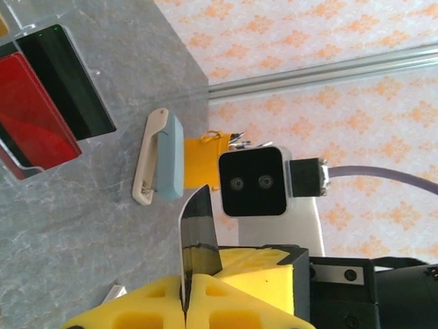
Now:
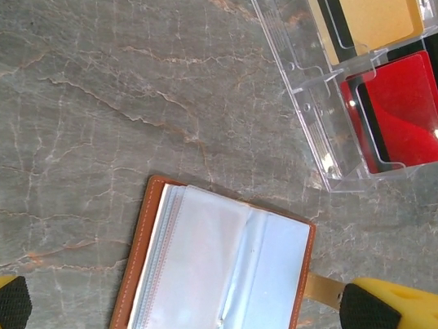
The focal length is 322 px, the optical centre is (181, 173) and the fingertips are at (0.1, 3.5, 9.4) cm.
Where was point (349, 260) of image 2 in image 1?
[27, 269]
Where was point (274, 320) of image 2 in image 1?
out of view
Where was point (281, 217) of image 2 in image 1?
out of view
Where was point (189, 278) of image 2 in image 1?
out of view
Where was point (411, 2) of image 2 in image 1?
out of view
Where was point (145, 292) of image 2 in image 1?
out of view
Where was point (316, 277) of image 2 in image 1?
out of view
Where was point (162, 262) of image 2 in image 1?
out of view
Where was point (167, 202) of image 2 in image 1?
out of view
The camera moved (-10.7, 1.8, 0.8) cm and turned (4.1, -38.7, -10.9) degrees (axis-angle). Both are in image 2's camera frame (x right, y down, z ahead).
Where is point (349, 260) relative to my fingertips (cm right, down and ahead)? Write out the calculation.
Match in image 1: (27, 269)
Lens distortion: small
Corrected for the turn = (27, 269) rotated by (-4.1, 38.7, 10.9) degrees = (238, 277)
Disparity in x = 238 − 349 = -111 px
Pixels from centre = 238 − 181 = 57 px
Depth = (focal length × move right − pixels from centre × move ahead) ÷ disparity = (322 × (-10.7) − 57 × 0.8) ÷ (-111) = (-3445.4 − 45.6) ÷ (-111) = -3491 ÷ (-111) = 31.5 cm
Right of the camera ≈ 16.6 cm
Down from the camera ≈ 8.5 cm
Offset = (right, down, depth) − fingertips = (16.6, 8.5, 31.5) − (0.1, 3.5, 9.4) = (16.5, 5.0, 22.1) cm
Would closing now pinch that exact spot? no
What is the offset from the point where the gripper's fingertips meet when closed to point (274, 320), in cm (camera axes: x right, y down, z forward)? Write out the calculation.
Match in image 1: out of view, so can't triangulate
Depth ≈ 24.9 cm
Right of the camera = (x − centre x) × depth ÷ focal length = (274 − 181) × 24.9 ÷ 322 = 7.2 cm
Down from the camera = (y − centre y) × depth ÷ focal length = (320 − 173) × 24.9 ÷ 322 = 11.4 cm
Offset = (right, down, depth) − fingertips = (7.2, 11.4, 24.9) − (0.1, 3.5, 9.4) = (7.1, 7.9, 15.5) cm
Would closing now pinch that exact spot? no
